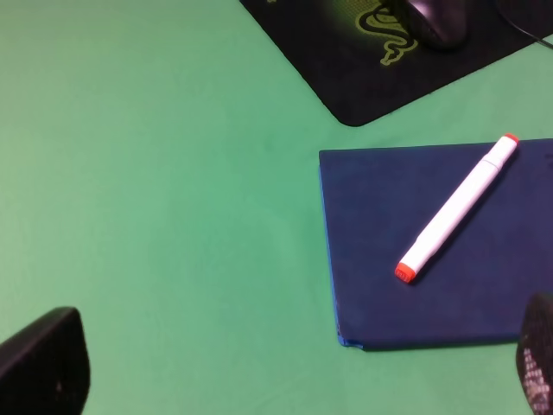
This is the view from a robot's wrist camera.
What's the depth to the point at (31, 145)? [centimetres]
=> 45 centimetres
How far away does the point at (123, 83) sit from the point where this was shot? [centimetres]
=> 49 centimetres
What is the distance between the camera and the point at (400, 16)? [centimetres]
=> 52 centimetres
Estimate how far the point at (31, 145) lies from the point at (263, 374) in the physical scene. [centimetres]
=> 28 centimetres
